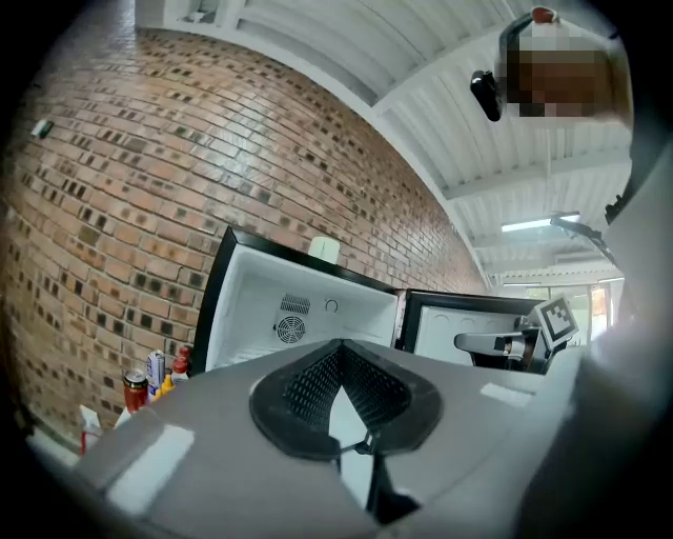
depth reading for point (398, 277) - 100.8 centimetres
closer: point (246, 282) or point (352, 244) - point (246, 282)
camera-to-point (253, 175) distance - 52.2 centimetres
